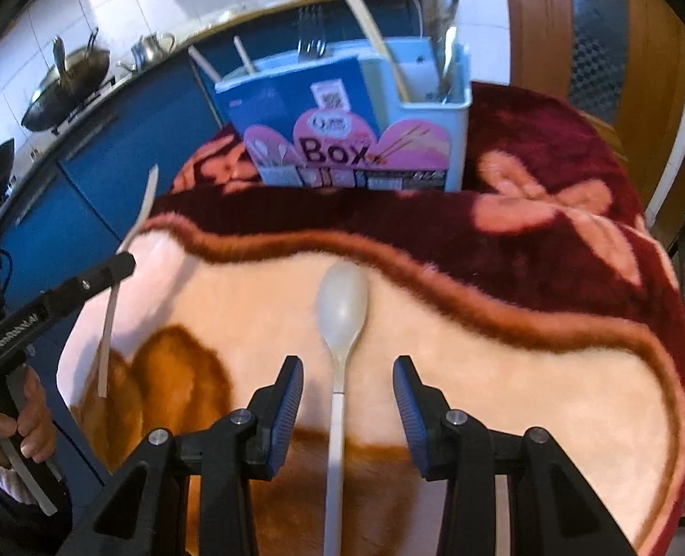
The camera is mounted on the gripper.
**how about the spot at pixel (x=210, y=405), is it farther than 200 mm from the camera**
no

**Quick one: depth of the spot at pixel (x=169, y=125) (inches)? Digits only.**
20.1

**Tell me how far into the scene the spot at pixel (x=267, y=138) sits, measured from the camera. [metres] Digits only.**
0.202

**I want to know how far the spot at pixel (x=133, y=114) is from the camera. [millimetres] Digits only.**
428

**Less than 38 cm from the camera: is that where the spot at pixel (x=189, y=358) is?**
yes

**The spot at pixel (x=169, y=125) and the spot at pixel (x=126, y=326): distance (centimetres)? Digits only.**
55.2

